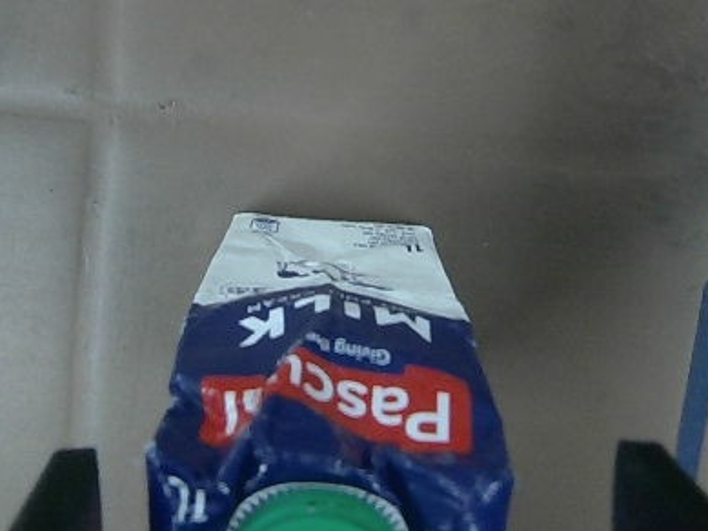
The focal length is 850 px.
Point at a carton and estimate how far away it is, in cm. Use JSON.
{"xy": [332, 451], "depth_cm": 14.4}
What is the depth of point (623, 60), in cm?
30.9
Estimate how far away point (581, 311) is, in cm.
32.3
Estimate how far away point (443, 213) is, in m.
0.319
